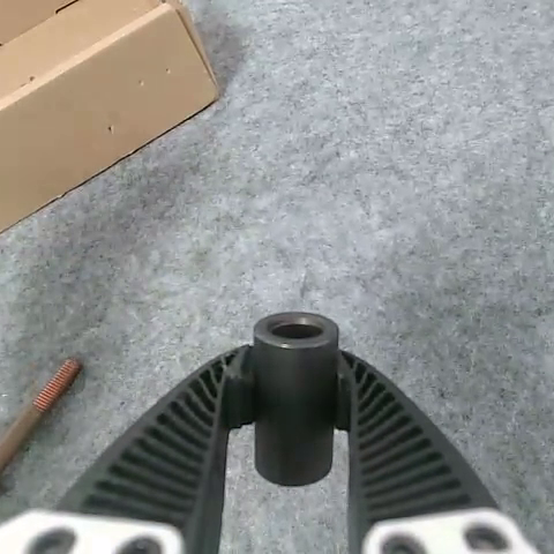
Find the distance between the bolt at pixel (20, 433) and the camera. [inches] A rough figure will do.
I'd estimate 10 inches.
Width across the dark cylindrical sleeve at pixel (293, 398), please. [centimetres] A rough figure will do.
I'd put it at 2 centimetres.
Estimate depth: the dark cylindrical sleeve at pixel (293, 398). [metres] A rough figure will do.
That's 0.12 metres.
